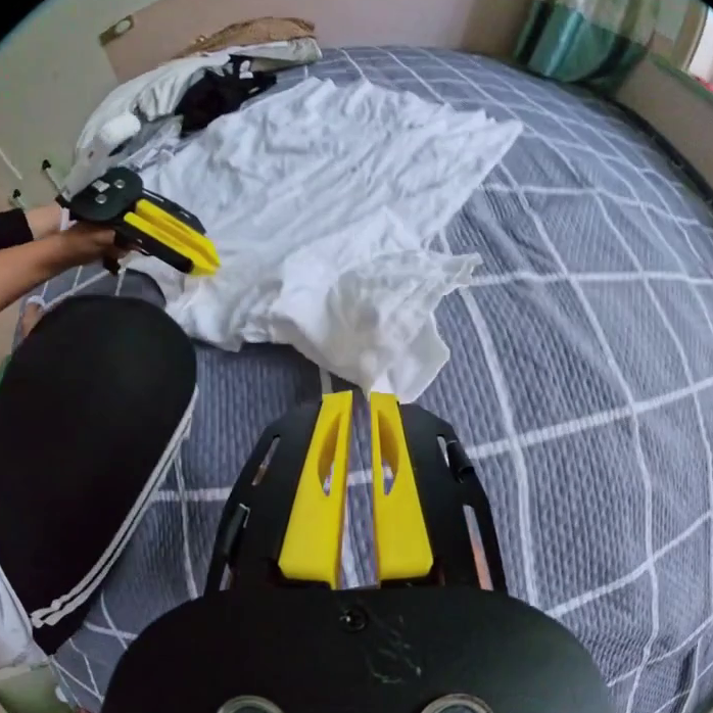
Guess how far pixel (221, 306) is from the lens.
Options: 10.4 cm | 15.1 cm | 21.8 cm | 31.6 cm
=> 31.6 cm
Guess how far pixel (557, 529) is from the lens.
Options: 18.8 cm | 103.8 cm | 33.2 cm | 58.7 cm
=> 18.8 cm
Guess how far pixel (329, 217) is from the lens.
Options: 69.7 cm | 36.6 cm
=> 36.6 cm
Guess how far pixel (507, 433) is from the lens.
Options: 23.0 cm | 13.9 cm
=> 23.0 cm
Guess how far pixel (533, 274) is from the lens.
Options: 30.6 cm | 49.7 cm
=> 30.6 cm
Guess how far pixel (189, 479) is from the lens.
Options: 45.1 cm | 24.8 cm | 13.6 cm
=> 24.8 cm
